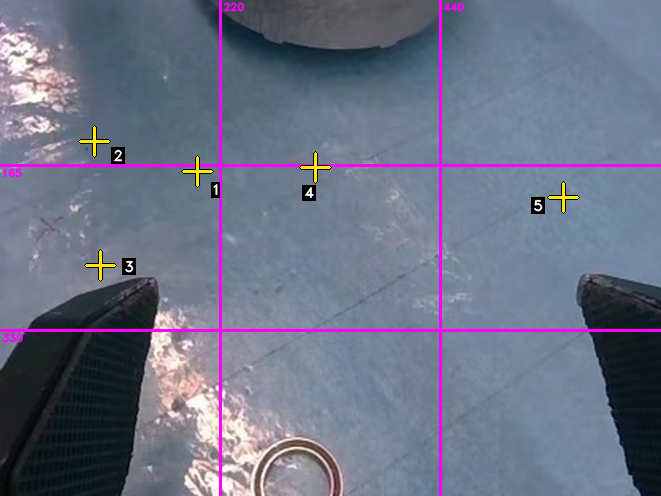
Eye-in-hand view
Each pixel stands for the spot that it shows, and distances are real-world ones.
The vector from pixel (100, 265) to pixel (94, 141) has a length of 4.1 centimeters.
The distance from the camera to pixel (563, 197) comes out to 19.6 centimeters.
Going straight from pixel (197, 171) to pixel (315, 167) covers 3.6 centimeters.
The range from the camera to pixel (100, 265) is 16.5 centimeters.
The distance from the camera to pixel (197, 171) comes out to 18.3 centimeters.
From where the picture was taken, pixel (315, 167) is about 18.9 centimeters away.
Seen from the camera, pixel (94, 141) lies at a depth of 18.3 centimeters.
